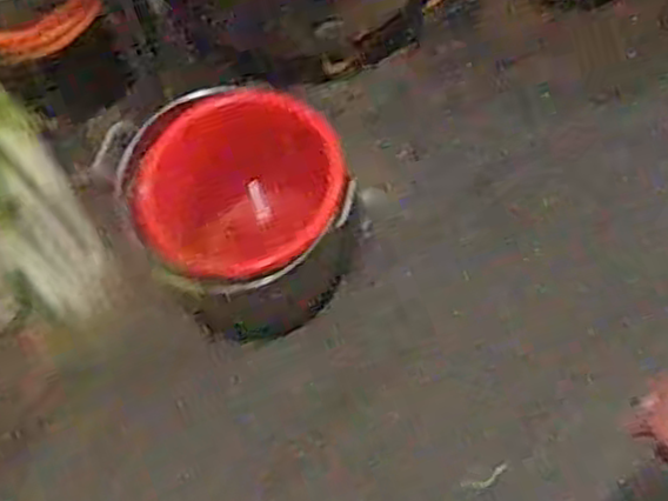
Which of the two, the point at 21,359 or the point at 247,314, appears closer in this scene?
the point at 247,314

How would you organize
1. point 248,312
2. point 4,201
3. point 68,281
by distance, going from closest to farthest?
point 248,312, point 4,201, point 68,281

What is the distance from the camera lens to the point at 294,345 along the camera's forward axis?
146.9 centimetres

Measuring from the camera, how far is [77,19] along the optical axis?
1.556 m

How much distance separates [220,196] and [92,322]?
1.672 feet

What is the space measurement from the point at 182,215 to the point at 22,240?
0.383 meters

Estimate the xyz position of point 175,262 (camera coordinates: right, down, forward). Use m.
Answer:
(-0.276, 0.020, 1.509)

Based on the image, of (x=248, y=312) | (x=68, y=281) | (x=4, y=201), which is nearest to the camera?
(x=248, y=312)

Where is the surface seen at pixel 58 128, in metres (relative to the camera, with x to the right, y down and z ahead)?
(-0.518, -0.232, 1.625)

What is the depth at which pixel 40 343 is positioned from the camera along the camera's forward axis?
5.878ft

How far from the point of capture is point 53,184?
5.463ft

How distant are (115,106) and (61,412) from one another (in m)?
0.643

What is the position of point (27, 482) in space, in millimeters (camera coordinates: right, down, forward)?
(-598, 454, 1739)

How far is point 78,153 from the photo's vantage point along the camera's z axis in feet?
5.481

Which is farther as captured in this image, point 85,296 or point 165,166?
point 85,296

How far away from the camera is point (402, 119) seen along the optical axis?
1785 millimetres

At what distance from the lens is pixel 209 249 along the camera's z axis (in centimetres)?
150.5

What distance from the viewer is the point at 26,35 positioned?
151.7 centimetres

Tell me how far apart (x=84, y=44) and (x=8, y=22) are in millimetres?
139

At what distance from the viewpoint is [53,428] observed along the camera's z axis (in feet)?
5.904

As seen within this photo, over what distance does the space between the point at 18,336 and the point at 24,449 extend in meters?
0.239

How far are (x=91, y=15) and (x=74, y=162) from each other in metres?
0.290

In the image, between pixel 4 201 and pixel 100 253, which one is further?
pixel 100 253
